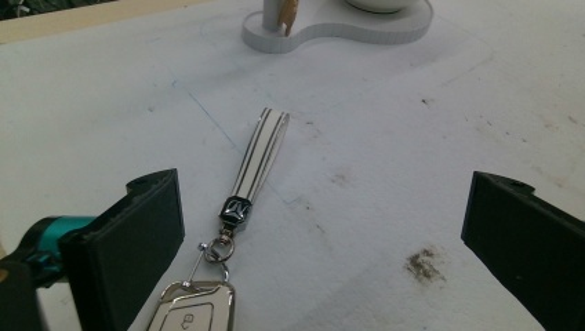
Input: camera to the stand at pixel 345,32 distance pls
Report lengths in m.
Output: 0.318
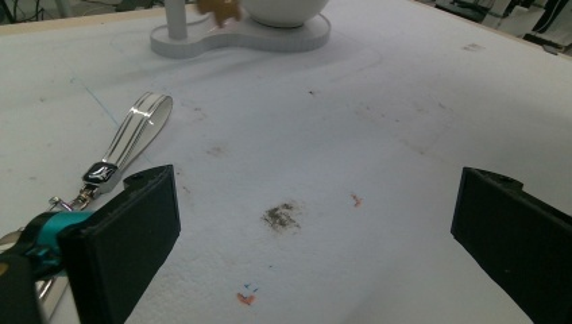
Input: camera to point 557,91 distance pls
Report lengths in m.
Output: 0.400
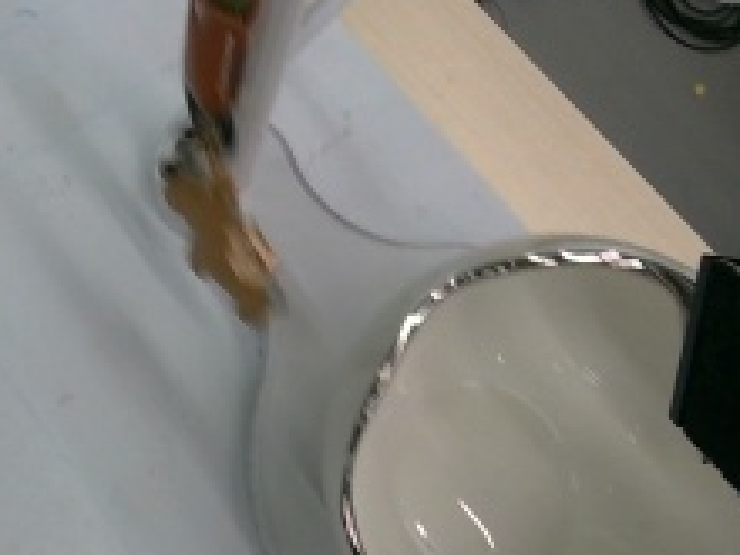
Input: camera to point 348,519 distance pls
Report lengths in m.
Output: 0.200
